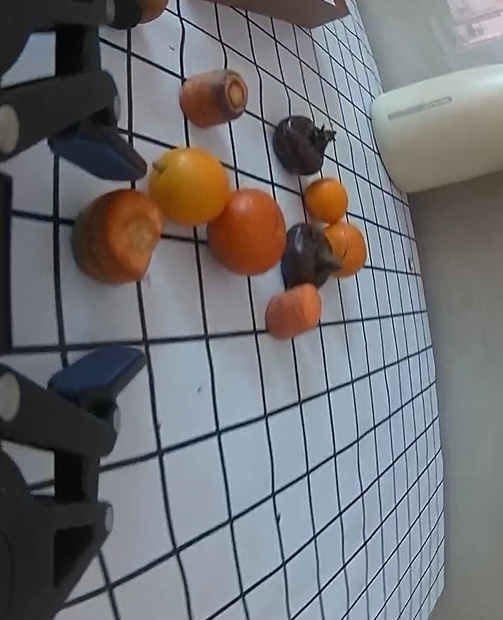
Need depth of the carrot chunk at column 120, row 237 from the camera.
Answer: 154 millimetres.
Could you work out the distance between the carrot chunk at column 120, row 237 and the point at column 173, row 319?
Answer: 58 millimetres.
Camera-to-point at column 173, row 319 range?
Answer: 202 millimetres.
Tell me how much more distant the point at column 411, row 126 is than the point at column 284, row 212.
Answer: 169 millimetres.
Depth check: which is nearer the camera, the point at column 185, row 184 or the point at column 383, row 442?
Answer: The point at column 185, row 184.
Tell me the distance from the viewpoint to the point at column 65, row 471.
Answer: 84 millimetres.
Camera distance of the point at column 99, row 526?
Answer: 84 millimetres.
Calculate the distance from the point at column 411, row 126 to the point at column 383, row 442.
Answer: 345 millimetres.
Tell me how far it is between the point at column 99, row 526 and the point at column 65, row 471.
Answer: 14 millimetres.
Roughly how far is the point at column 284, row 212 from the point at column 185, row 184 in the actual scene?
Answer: 127 millimetres.
